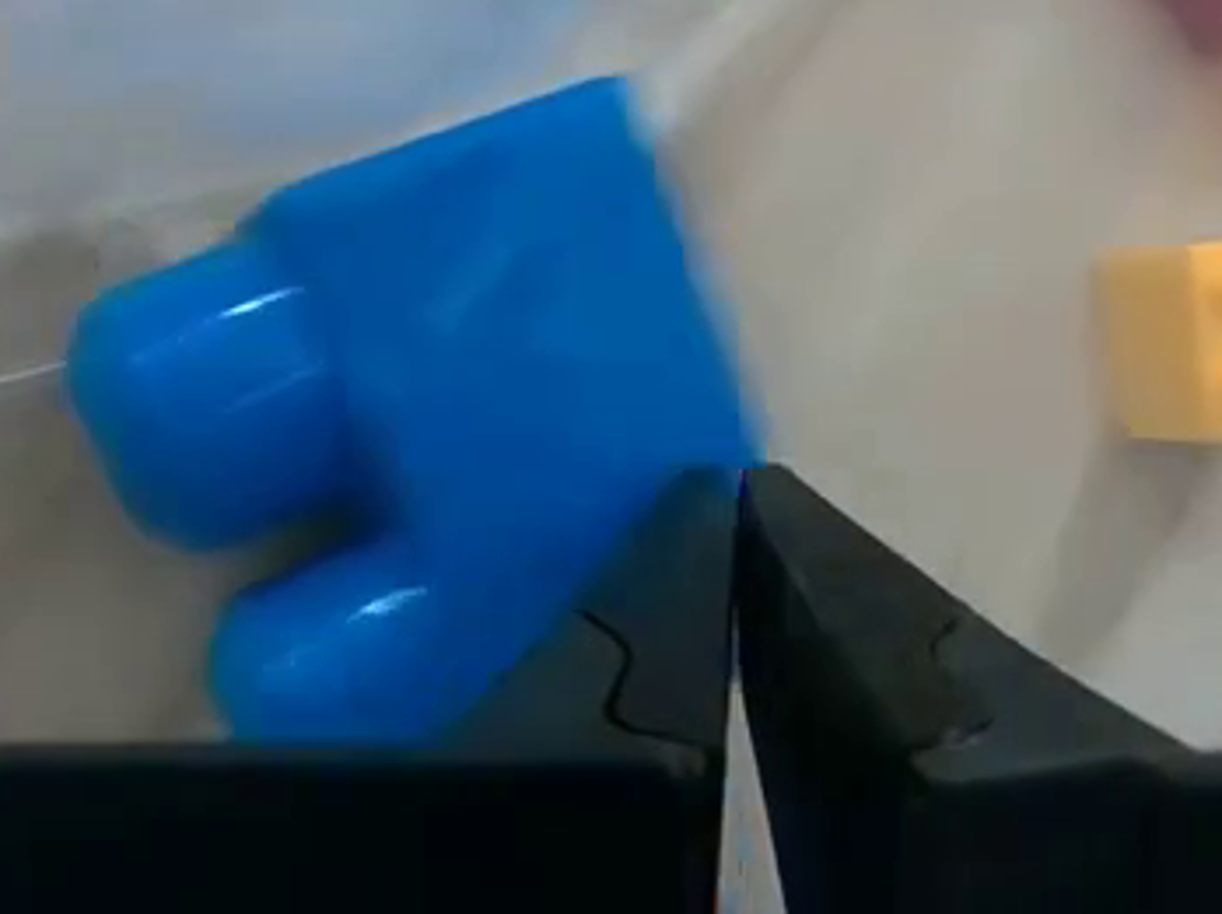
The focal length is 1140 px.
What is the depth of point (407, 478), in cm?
10.9
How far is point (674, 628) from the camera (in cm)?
7.2
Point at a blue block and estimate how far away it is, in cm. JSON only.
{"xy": [428, 365], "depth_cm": 11.1}
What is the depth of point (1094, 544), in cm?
19.7
